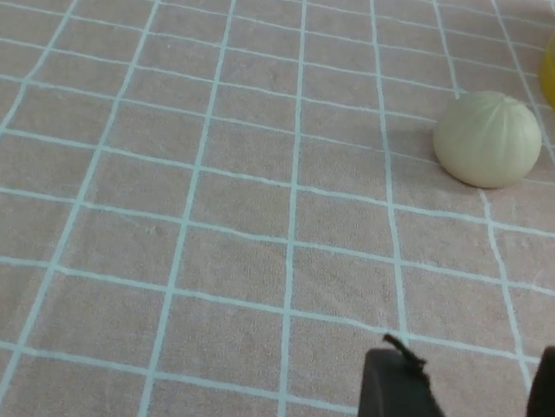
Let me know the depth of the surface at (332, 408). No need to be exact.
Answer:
The depth is 26 centimeters.
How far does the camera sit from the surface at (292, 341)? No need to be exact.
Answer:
Looks like 28 centimeters.
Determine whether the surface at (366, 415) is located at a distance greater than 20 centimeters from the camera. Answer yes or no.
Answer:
No
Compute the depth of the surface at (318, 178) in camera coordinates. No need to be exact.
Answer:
It's 36 centimeters away.
